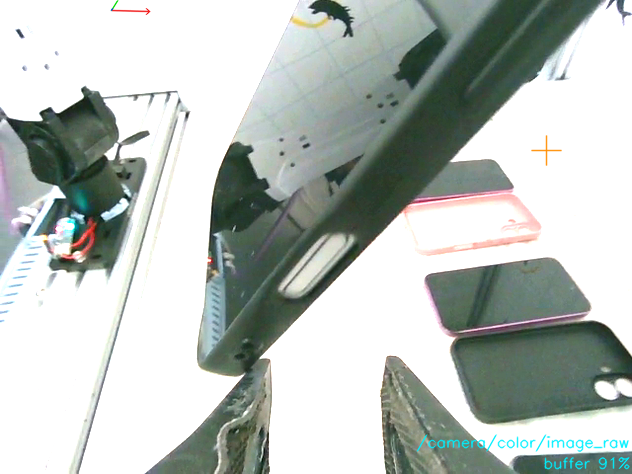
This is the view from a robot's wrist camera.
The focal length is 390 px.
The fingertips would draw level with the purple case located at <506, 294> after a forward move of 9.6in.
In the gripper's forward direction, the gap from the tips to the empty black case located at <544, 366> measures 7.0in.
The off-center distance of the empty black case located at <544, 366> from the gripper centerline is 7.4in right.
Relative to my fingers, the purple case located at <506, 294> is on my right.
